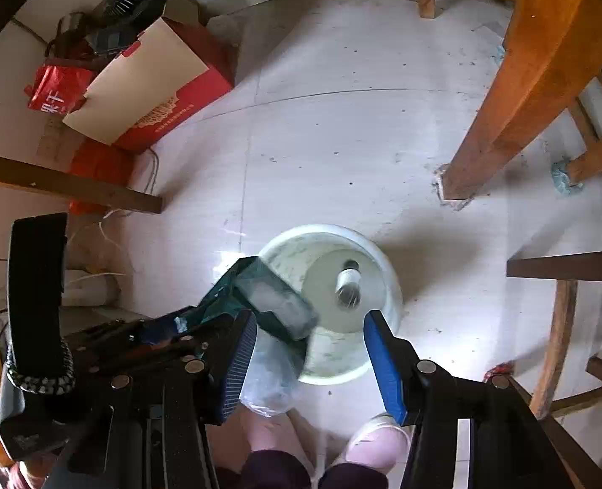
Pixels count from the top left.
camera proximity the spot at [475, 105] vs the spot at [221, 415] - the spot at [221, 415]
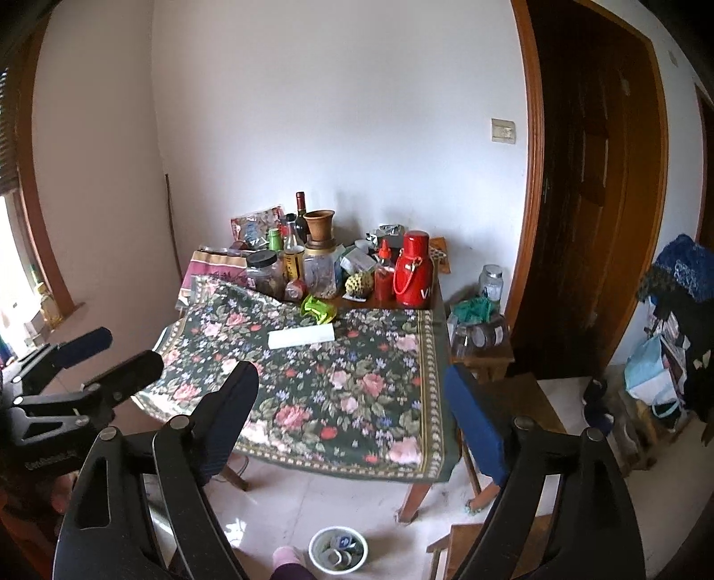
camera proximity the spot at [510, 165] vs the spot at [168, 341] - the spot at [168, 341]
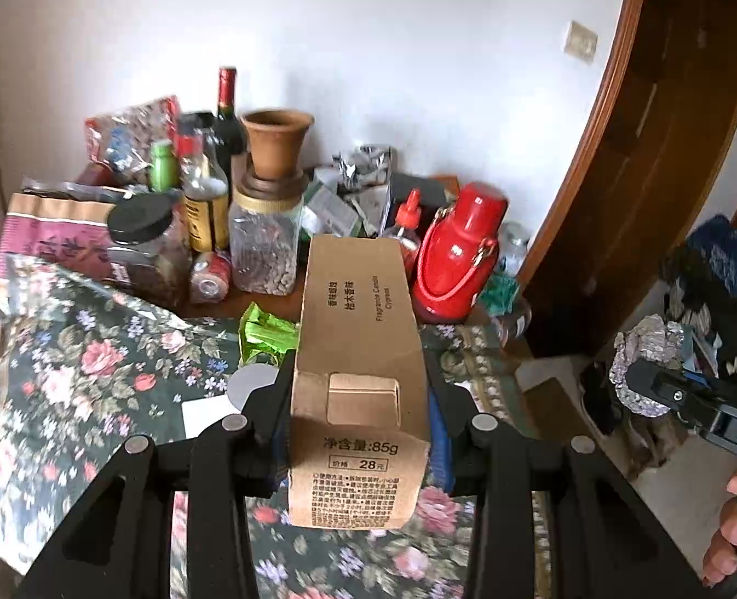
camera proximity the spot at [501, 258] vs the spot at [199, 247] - the spot at [199, 247]
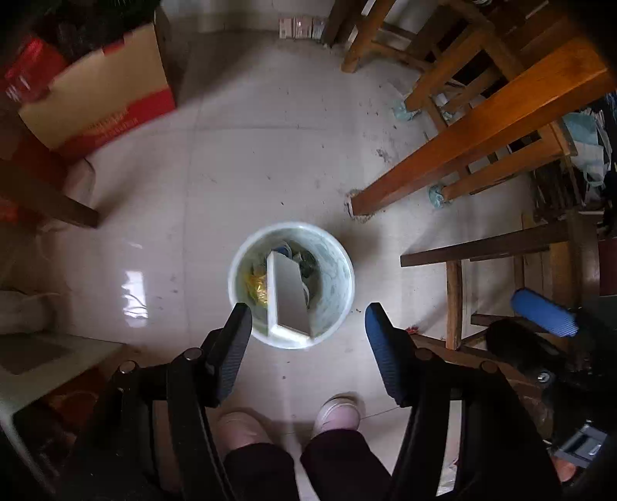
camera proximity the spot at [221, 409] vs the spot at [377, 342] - the spot at [377, 342]
